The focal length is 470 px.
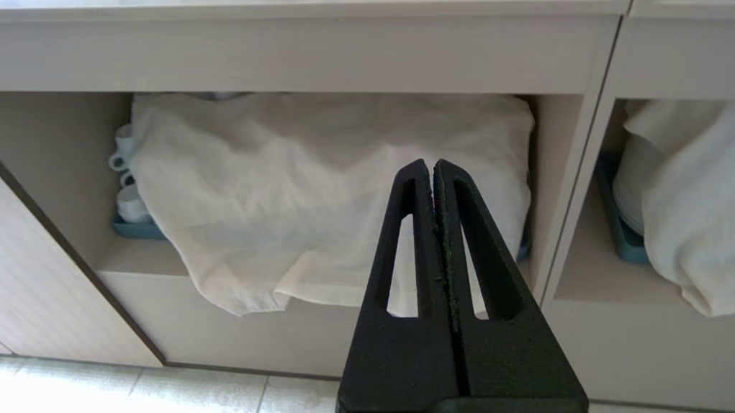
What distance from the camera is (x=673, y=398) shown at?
0.945m

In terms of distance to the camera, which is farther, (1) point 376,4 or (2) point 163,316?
(2) point 163,316

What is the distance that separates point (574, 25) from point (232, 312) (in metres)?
0.735

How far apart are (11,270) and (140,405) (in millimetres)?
430

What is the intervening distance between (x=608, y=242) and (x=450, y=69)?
52.0cm

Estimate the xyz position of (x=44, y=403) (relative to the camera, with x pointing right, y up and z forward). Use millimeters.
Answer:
(-764, -467, 1156)

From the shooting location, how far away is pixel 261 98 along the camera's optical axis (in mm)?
841

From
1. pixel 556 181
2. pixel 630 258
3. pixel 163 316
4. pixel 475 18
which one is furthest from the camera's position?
pixel 163 316

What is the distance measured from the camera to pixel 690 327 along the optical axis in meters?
0.754

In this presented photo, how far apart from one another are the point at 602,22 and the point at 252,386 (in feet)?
3.410

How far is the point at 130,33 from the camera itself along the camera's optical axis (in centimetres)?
51.4

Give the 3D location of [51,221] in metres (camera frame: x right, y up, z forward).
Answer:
(-0.522, -0.025, 0.803)

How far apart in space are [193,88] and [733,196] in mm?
750

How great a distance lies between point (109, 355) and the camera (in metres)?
1.139

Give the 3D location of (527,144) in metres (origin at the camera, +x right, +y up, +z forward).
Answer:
(0.260, 0.100, 0.751)

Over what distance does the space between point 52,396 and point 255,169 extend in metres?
0.847

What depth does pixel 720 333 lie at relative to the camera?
2.480 feet

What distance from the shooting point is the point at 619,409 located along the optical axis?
0.990m

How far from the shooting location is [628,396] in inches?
38.12

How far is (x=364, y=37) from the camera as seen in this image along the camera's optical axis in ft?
1.561

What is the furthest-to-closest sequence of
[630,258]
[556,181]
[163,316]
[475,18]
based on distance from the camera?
[163,316]
[630,258]
[556,181]
[475,18]

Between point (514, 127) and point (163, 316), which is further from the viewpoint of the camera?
point (163, 316)

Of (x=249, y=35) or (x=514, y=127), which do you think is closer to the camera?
(x=249, y=35)
